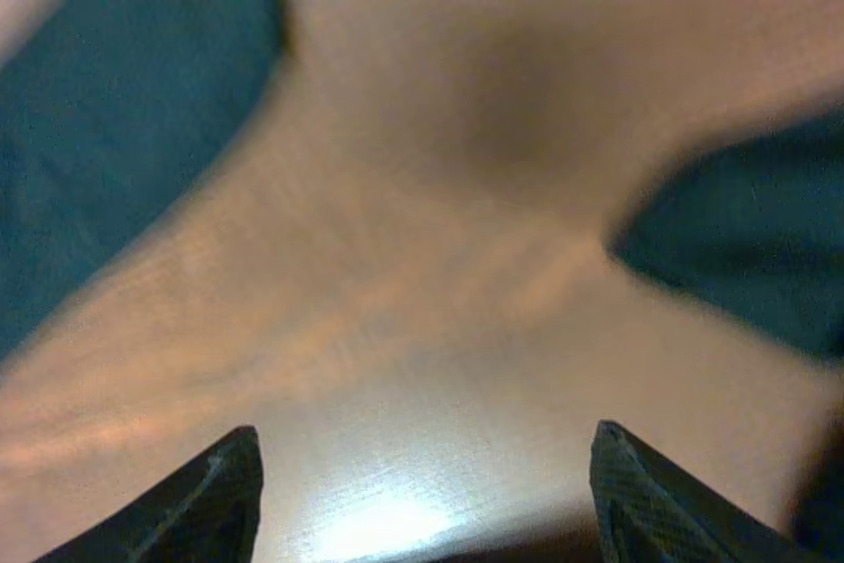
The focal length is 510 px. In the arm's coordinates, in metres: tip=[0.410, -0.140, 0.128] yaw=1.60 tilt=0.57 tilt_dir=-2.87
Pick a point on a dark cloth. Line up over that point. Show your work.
Dark cloth: pixel (105, 116)
Where the gripper would land: (469, 392)
Error right in the picture: about -0.191 m
Error up in the picture: about 0.141 m
Picture right, in the arm's axes = (cos(yaw), sin(yaw)) = (cos(1.60), sin(1.60)) = (-0.029, 1.000)
Picture up, in the arm's axes = (-sin(yaw), cos(yaw)) = (-1.000, -0.029)
Move = error right * picture right + error up * picture up = -0.191 * (-0.029, 1.000) + 0.141 * (-1.000, -0.029) = (-0.135, -0.195) m
Goal = tip + move = (0.410, -0.140) + (-0.135, -0.195) = (0.275, -0.335) m
Distance to move = sqrt((-0.135)^2 + (-0.195)^2) = 0.237 m
Lined up to begin with (within 0.02 m)? 0.237 >= 0.02, so no
